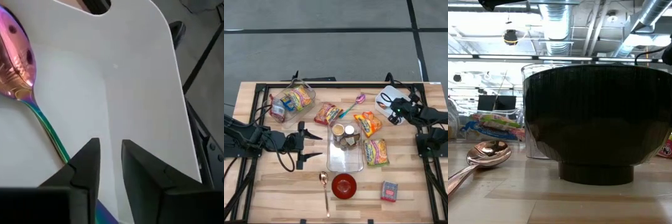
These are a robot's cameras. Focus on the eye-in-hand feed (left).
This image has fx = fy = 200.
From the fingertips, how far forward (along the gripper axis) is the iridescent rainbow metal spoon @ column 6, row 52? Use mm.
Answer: 41
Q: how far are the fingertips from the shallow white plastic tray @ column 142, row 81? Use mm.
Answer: 76
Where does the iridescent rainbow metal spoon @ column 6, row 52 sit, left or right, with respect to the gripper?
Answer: left
